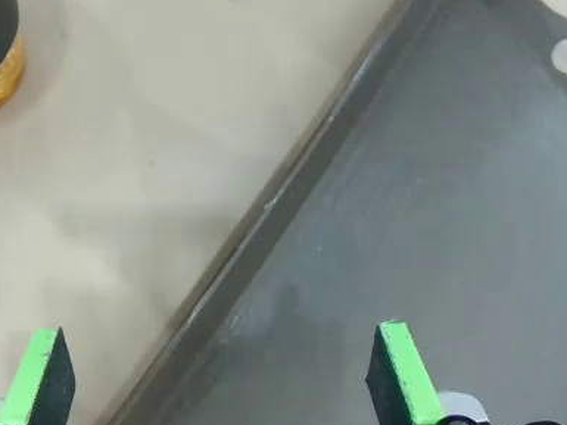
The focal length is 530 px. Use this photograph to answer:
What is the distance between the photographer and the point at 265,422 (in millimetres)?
246

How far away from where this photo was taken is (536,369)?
0.293 metres

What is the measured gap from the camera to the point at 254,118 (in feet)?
0.849

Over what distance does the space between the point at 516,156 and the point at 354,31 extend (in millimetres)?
122

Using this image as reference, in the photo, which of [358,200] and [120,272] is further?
[358,200]

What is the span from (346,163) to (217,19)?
0.324 ft

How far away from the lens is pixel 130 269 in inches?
9.33

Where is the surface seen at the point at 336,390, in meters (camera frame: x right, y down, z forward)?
(0.028, 0.089, 0.257)

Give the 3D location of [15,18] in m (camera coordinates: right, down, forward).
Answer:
(-0.103, -0.075, 0.178)

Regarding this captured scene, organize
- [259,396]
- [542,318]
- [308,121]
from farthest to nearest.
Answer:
[542,318] > [308,121] > [259,396]

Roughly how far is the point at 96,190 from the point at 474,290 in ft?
0.676

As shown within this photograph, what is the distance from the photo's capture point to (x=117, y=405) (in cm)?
23.0

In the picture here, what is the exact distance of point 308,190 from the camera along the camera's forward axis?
0.261m

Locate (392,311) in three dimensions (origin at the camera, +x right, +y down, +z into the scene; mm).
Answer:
(57, 51, 269)

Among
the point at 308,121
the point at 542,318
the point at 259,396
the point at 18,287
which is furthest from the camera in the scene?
the point at 542,318

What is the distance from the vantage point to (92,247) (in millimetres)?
233

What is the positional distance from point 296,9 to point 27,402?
0.775 ft

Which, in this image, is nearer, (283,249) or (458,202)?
(283,249)

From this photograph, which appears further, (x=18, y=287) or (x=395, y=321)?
(x=395, y=321)

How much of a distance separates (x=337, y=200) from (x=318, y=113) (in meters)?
0.045

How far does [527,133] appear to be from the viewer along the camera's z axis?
0.305 m

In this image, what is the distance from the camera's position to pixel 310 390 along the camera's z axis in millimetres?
253

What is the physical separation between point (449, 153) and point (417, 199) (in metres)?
0.034
